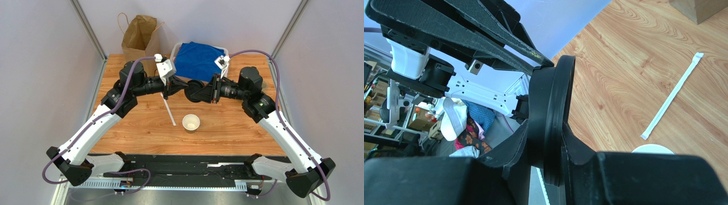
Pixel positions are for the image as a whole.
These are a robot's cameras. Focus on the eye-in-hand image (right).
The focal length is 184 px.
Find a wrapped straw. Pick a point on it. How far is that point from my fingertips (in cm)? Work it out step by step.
Where the fingertips would meet: pixel (542, 122), depth ≈ 14.9 cm
Wrapped straw: pixel (671, 96), depth ≈ 42.3 cm
Ahead = object depth - fingertip depth = 42.3 - 14.9 = 27.4 cm
Right of the fingertips ≈ 29.8 cm
Down from the fingertips ≈ -3.0 cm
Distance = √(ahead² + right² + down²) = √(27.4² + 29.8² + (-3.0)²) = 40.6 cm
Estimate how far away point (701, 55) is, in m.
0.42
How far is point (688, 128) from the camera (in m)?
0.38
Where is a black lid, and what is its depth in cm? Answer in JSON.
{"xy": [554, 115], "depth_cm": 10.2}
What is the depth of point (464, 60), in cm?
18.8
